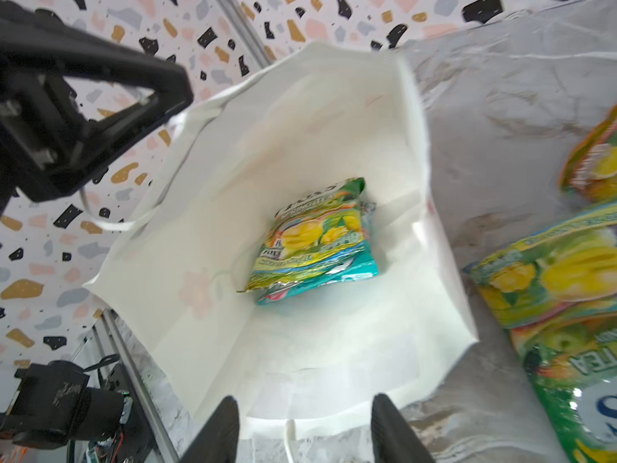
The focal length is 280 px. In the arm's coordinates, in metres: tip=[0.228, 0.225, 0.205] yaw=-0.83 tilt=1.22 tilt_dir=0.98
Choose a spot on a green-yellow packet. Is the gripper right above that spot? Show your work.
Green-yellow packet: at (314, 233)
Spot straight below the gripper: (432, 458)
Offset right in the picture ~ -0.048 m
Offset up in the picture ~ 0.174 m
Picture right, in the arm's axes = (cos(yaw), sin(yaw)) = (cos(-0.83), sin(-0.83)) = (0.675, -0.738)
Picture up, in the arm's axes = (-sin(yaw), cos(yaw)) = (0.738, 0.675)
Move = offset right * picture right + offset up * picture up = -0.048 * (0.675, -0.738) + 0.174 * (0.738, 0.675) = (0.096, 0.153) m
New position = tip + move = (0.228, 0.225) + (0.096, 0.153) = (0.324, 0.378) m
Distance to move = sqrt(0.096**2 + 0.153**2) = 0.181 m
Lined up (within 0.02 m)? 0.181 >= 0.02, so no
